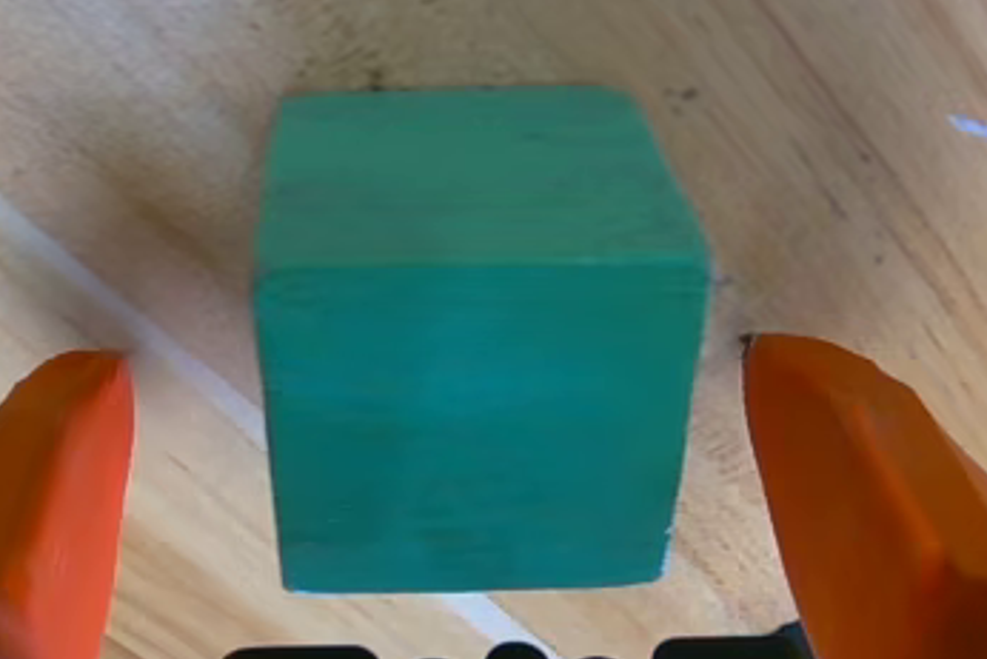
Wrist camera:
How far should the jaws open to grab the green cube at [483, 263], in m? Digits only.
0.039
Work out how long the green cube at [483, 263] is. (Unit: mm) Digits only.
55
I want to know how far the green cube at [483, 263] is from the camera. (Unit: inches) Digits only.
3.8
